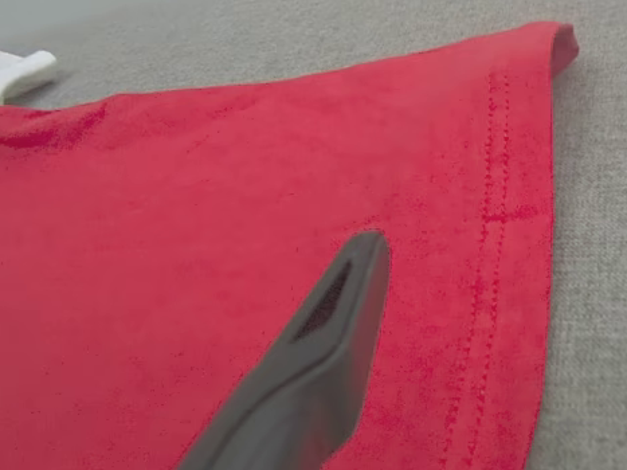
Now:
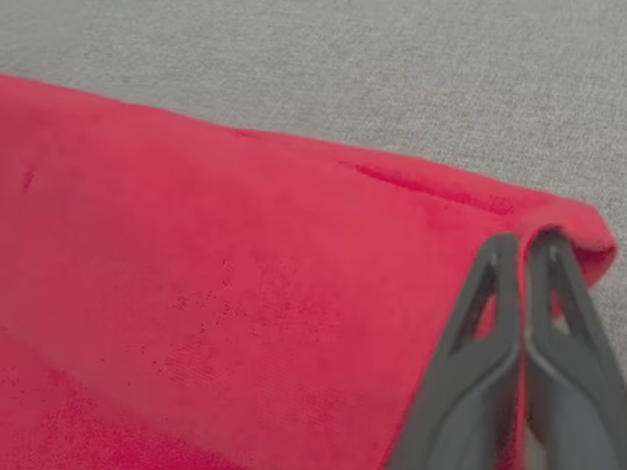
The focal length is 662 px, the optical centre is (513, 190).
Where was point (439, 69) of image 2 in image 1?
[380, 14]
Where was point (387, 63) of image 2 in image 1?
[336, 21]
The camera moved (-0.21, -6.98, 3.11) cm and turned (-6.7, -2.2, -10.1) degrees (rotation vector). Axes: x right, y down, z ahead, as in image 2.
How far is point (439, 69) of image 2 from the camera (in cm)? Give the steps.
Same point in image 1: (380, 14)
Lens distortion: small
Corrected for the turn = (380, 14) rotated by (6.7, 2.2, 10.1) degrees = (442, -90)
Shift in y = -90 − 69 = -159 px
Pixels from centre = -90 − 190 = -280 px
Depth = (focal length × move down − pixels from centre × move ahead) / shift = (662 × (-6.98) − (-280) × 3.11) / (-159) = (-4620.76 − (-870.8)) / (-159) = -3749.96 / (-159) = 23.6 cm
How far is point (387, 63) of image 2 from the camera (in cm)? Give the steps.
Same point in image 1: (336, 21)
Lens distortion: small
Corrected for the turn = (336, 21) rotated by (6.7, 2.2, 10.1) degrees = (397, -90)
Shift in y = -90 − 63 = -153 px
Pixels from centre = -90 − 190 = -280 px
Depth = (focal length × move down − pixels from centre × move ahead) / shift = (662 × (-6.98) − (-280) × 3.11) / (-153) = (-4620.76 − (-870.8)) / (-153) = -3749.96 / (-153) = 24.5 cm
